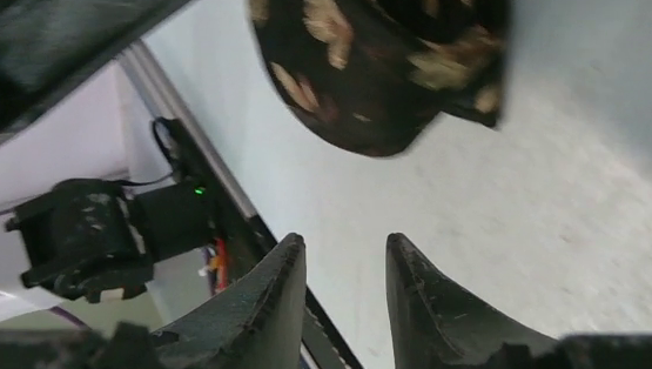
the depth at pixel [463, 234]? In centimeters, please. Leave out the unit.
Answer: 21.3
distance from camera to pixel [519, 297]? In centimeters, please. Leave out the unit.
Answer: 19.5
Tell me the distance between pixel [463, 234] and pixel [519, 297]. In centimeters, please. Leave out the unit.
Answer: 3.4
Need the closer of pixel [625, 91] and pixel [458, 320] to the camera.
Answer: pixel [458, 320]
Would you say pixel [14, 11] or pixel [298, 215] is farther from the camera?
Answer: pixel [298, 215]
